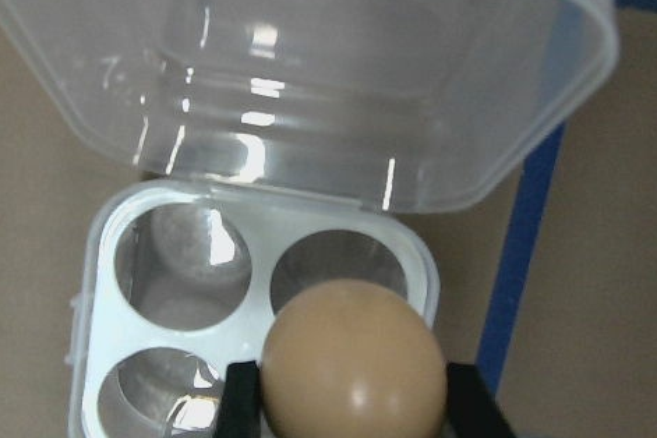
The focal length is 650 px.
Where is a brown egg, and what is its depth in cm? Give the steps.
Position in the image: (353, 385)
Edge pixels: (261, 385), (447, 385)
Size in the image = 447 − 261 = 186 px
True size ≈ 3.9 cm
Distance = focal length × true size ÷ size in the image = 650 × 3.9 ÷ 186 = 13.6 cm
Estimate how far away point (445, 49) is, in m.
0.202
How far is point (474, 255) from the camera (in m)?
0.219
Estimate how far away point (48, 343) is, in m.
0.231
